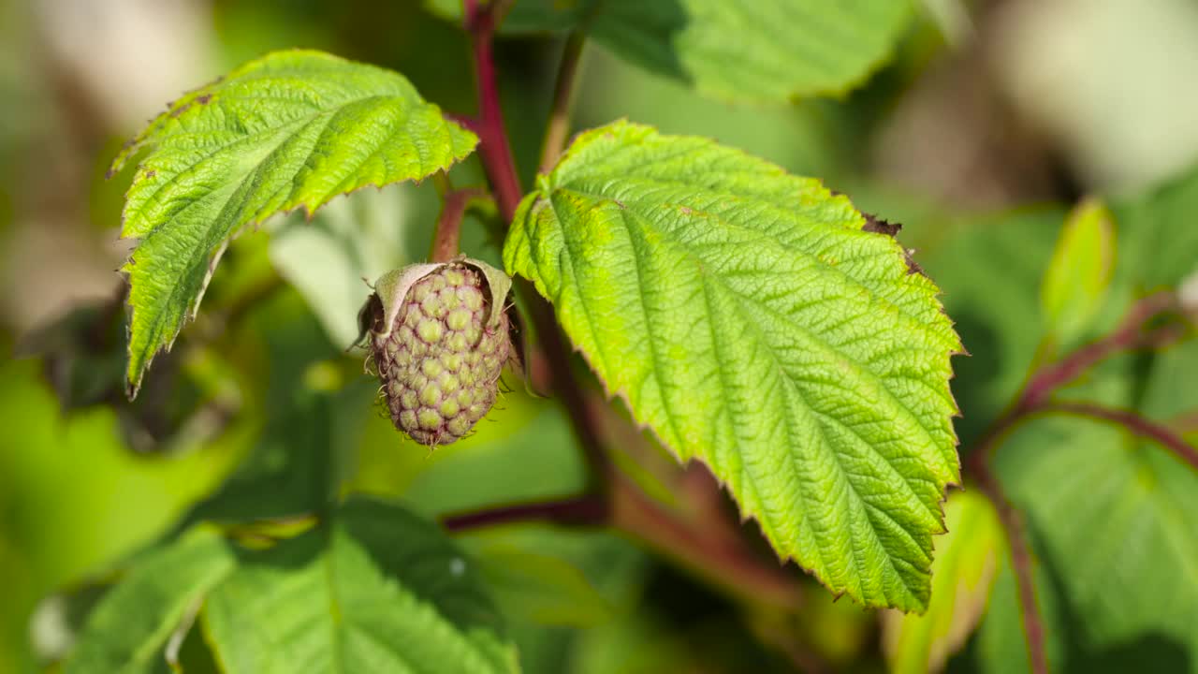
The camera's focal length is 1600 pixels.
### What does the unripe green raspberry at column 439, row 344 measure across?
Roughly 0.015 m.

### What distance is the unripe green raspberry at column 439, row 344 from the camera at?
0.166 m from the camera.

